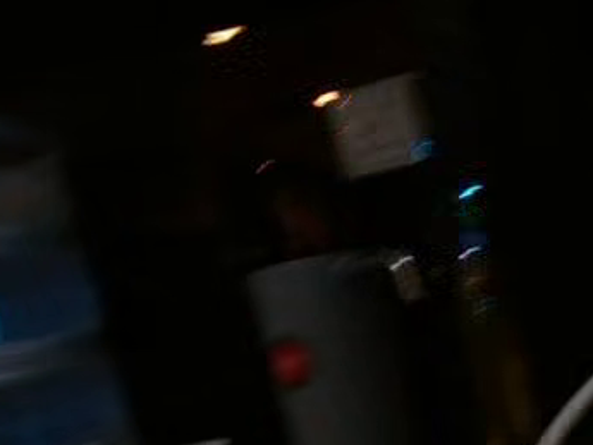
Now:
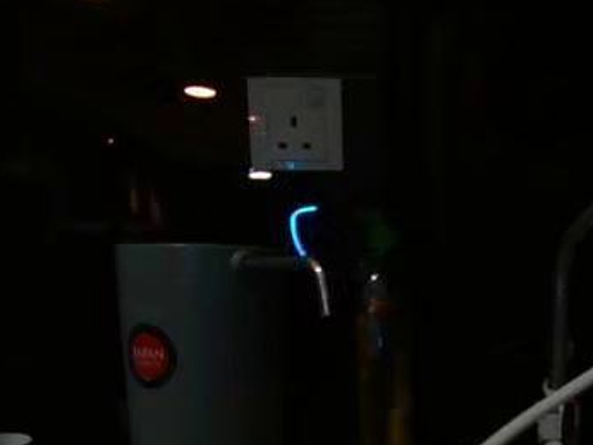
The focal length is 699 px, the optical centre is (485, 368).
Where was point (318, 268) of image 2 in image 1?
[403, 261]
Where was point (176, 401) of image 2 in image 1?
[318, 396]
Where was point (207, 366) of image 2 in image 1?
[337, 363]
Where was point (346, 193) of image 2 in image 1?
[432, 180]
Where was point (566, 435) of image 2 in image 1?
out of view
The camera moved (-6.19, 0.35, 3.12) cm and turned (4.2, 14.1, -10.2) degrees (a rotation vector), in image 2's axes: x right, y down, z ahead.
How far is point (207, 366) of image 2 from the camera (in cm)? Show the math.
In image 1: (337, 363)
Lens distortion: small
Without the rotation = (337, 363) rotated by (-4.2, -14.1, 10.2) degrees = (143, 371)
Shift in x = 143 − 207 = -64 px
Pixels from centre = 143 − 485 = -342 px
Depth = (focal length × move right − pixels from centre × move ahead) ÷ shift = (699 × (-6.19) − (-342) × 3.12) ÷ (-64) = (-4326.81 − (-1067.04)) ÷ (-64) = -3259.77 ÷ (-64) = 50.9 cm
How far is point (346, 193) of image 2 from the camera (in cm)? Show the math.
In image 1: (432, 180)
Lens distortion: small
Without the rotation = (432, 180) rotated by (-4.2, -14.1, 10.2) degrees = (287, 205)
Shift in x = 287 − 346 = -59 px
Pixels from centre = 287 − 485 = -198 px
Depth = (focal length × move right − pixels from centre × move ahead) ÷ shift = (699 × (-6.19) − (-198) × 3.12) ÷ (-59) = (-4326.81 − (-617.76)) ÷ (-59) = -3709.05 ÷ (-59) = 62.9 cm
